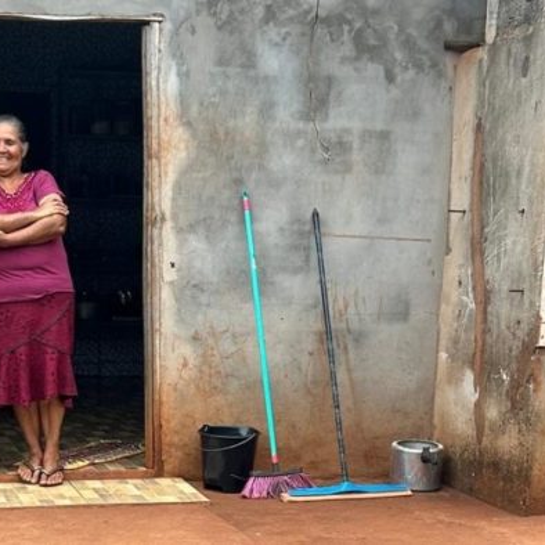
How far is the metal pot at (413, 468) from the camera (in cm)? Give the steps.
Opposite edges: (390, 464), (443, 464)
True size ~ 29.0 cm
Size in pixels = 443 - 390 = 53 px
Focal length ~ 960 px
Depth = focal length * true size / size in pixels = 960 * 29.0 / 53 = 525.3 cm
